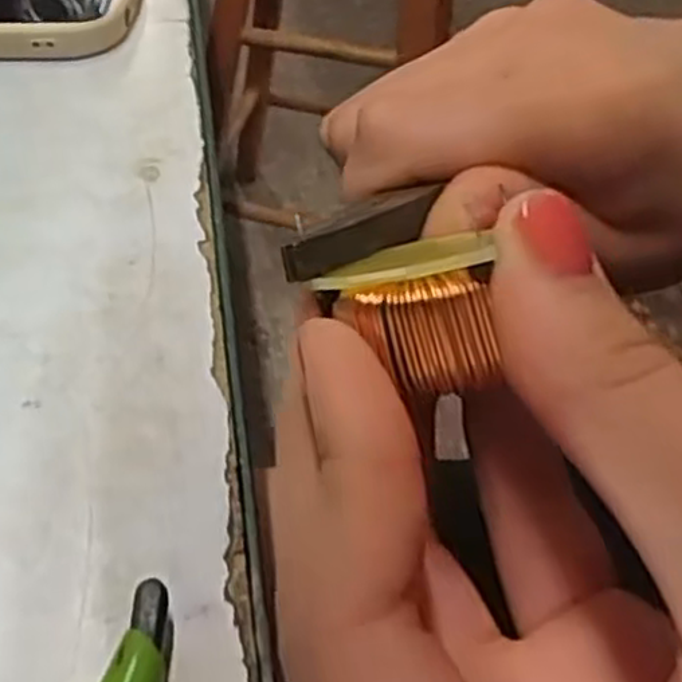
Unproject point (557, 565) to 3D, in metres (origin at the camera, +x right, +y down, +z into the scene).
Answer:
(0.030, 0.031, 0.150)

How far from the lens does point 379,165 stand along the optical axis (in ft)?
0.570

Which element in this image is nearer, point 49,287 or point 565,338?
point 565,338

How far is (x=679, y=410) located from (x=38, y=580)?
0.344 feet

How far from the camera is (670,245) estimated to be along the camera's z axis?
193mm

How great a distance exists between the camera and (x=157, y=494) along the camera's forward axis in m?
0.171

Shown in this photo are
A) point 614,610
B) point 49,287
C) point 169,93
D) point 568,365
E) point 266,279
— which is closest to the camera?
point 568,365

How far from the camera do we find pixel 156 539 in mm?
166

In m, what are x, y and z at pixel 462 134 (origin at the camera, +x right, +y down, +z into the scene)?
(0.022, -0.039, 0.170)

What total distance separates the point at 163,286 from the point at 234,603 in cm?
7.5

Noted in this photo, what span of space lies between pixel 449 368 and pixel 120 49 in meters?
0.188

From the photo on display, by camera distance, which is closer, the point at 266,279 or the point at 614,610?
the point at 614,610

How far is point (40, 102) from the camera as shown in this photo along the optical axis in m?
0.251

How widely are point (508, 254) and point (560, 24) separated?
7.7 cm

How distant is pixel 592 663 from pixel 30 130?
7.32 inches

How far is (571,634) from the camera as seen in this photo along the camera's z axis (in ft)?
0.474

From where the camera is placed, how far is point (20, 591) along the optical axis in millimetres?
157

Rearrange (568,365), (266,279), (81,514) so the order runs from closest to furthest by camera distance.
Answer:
1. (568,365)
2. (81,514)
3. (266,279)

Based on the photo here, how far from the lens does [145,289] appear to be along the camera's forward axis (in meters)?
0.205

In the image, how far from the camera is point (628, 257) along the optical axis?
193 millimetres

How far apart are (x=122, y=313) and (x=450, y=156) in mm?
80

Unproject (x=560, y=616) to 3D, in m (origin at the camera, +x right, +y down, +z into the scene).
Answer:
(0.029, 0.037, 0.147)

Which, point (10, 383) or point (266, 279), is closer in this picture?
point (10, 383)
